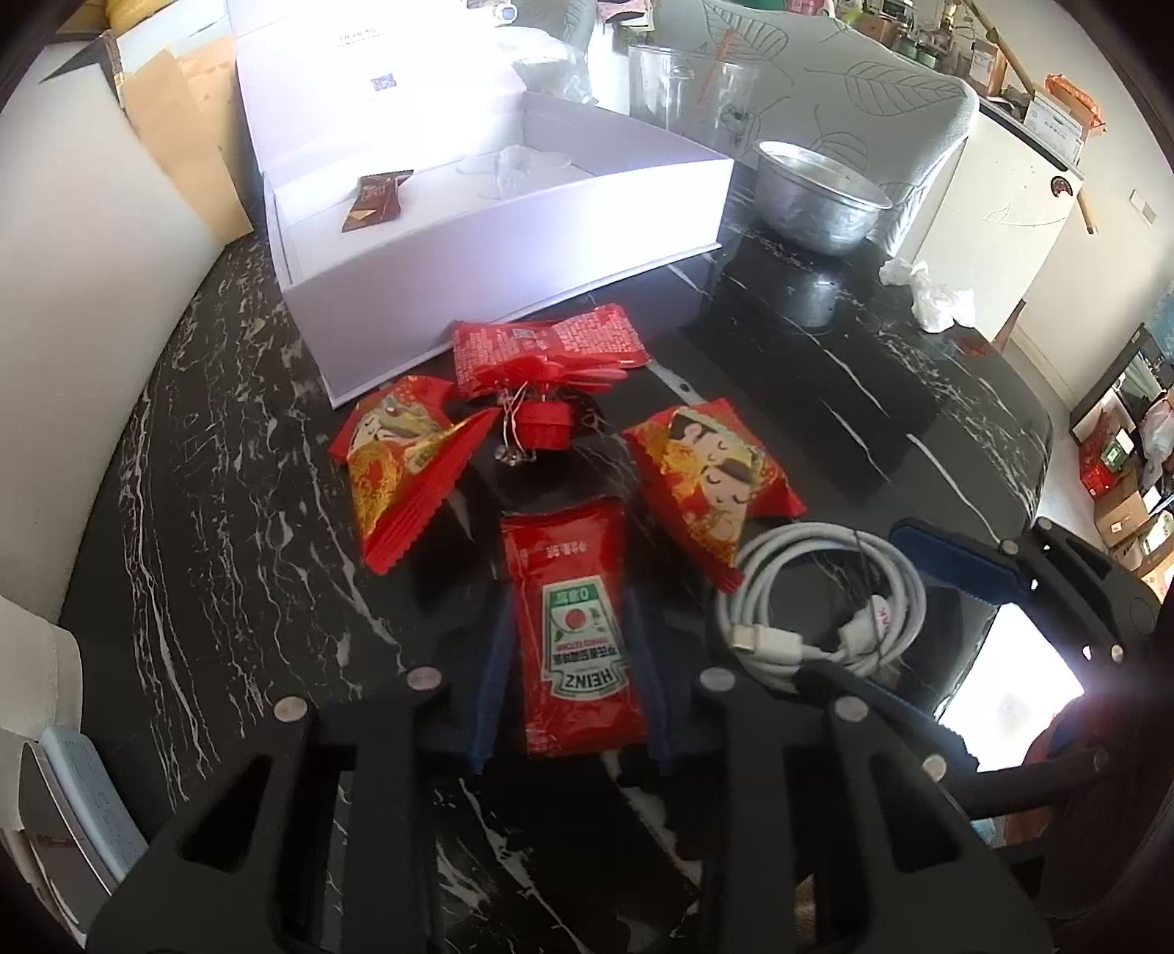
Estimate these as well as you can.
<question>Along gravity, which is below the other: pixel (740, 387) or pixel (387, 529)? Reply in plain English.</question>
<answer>Of pixel (740, 387) and pixel (387, 529), pixel (740, 387) is lower.</answer>
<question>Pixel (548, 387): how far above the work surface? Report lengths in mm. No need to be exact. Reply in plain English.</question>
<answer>Pixel (548, 387) is 20 mm above the work surface.</answer>
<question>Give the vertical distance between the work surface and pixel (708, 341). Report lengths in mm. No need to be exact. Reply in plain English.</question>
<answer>Relative to the work surface, the height of pixel (708, 341) is 0 mm.</answer>
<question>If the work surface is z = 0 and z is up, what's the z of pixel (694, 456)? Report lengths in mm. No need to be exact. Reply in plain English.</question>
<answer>Relative to the work surface, the height of pixel (694, 456) is 29 mm.</answer>
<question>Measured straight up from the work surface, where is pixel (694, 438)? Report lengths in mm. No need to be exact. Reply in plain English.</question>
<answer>Relative to the work surface, the height of pixel (694, 438) is 29 mm.</answer>
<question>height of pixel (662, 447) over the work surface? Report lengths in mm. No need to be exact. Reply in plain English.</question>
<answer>Pixel (662, 447) is 29 mm above the work surface.</answer>
